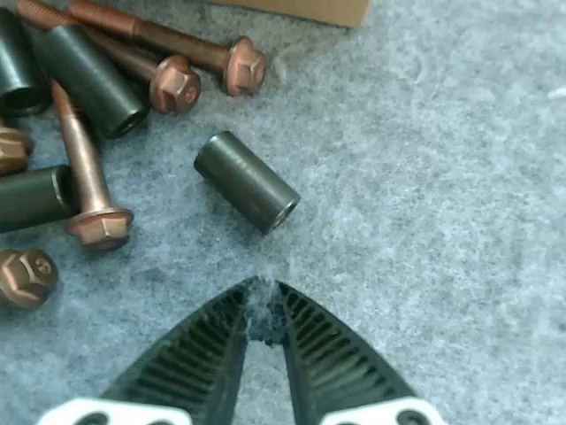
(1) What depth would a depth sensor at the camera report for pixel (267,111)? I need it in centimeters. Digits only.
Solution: 14.8
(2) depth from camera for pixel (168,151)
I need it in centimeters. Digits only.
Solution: 14.4
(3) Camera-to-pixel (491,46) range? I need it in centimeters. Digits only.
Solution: 15.5
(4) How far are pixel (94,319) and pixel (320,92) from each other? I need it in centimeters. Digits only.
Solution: 11.2
